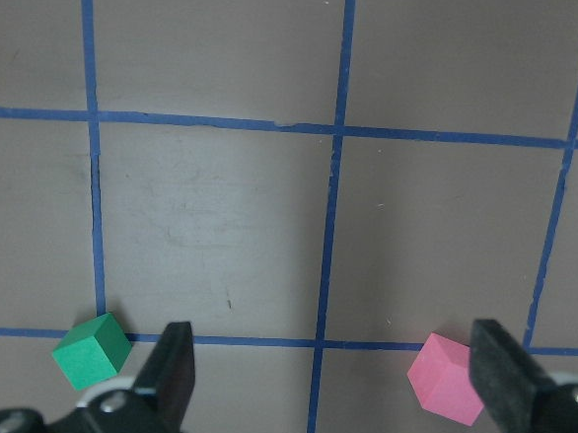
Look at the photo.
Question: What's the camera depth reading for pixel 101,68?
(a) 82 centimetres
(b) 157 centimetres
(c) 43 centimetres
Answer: c

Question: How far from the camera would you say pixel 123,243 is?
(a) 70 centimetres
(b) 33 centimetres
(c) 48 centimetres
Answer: c

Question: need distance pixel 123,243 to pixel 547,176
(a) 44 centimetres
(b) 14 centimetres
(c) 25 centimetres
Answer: a

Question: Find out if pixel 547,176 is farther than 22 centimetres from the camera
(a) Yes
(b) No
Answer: a

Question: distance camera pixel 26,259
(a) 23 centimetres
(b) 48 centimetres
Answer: b

